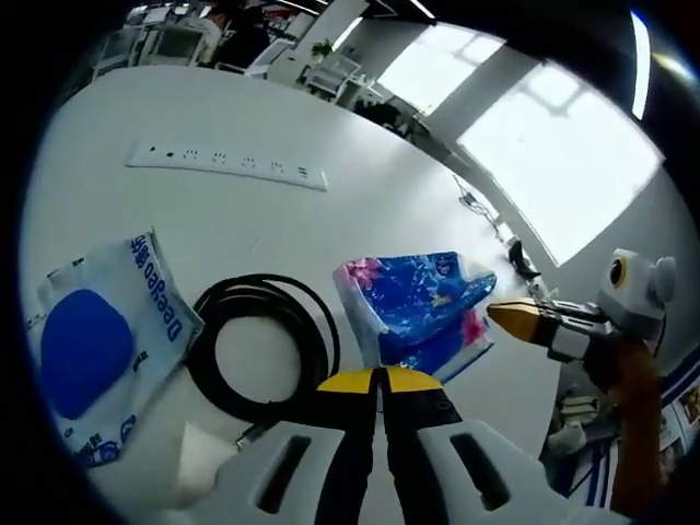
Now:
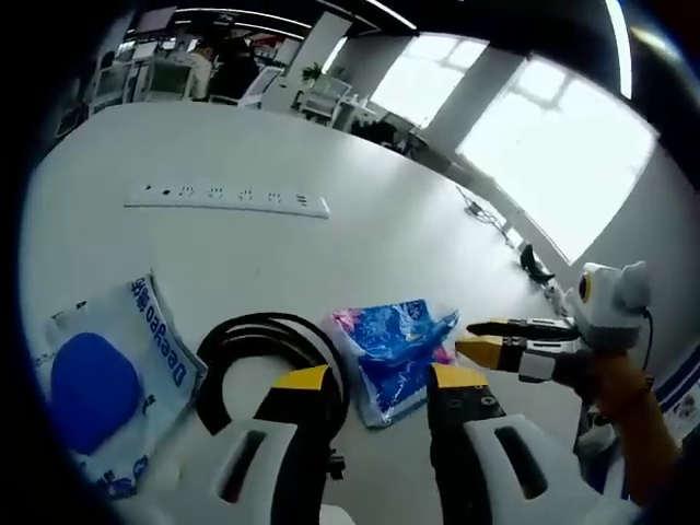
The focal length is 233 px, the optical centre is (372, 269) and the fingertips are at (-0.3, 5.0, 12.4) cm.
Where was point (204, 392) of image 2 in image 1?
[197, 350]
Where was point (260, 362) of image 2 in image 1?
[254, 322]
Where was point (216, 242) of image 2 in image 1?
[217, 205]
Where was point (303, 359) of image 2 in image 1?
[294, 320]
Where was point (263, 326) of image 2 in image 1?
[256, 287]
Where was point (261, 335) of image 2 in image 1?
[255, 296]
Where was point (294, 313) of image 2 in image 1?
[290, 276]
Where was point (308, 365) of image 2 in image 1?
[300, 328]
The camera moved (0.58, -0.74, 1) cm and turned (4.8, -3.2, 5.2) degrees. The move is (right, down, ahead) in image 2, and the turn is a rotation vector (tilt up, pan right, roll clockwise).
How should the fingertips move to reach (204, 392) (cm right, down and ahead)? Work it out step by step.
Match in image 1: (197, 350)
Lens distortion: too large to triangulate
Depth by eye ≈ 10.3 cm
Right of the camera ≈ -10.7 cm
Down from the camera ≈ 7.8 cm
Offset = (right, down, depth) − fingertips = (-10.7, 7.8, 10.3) − (-0.3, 5.0, 12.4) = (-10.4, 2.8, -2.1) cm
Between the fingers? no
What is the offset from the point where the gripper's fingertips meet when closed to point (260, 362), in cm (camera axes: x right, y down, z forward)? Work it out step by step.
Match in image 1: (254, 322)
Lens distortion: too large to triangulate
Depth by eye ≈ 14.7 cm
Right of the camera ≈ -8.2 cm
Down from the camera ≈ 6.8 cm
Offset = (right, down, depth) − fingertips = (-8.2, 6.8, 14.7) − (-0.3, 5.0, 12.4) = (-7.9, 1.8, 2.3) cm
Between the fingers? no
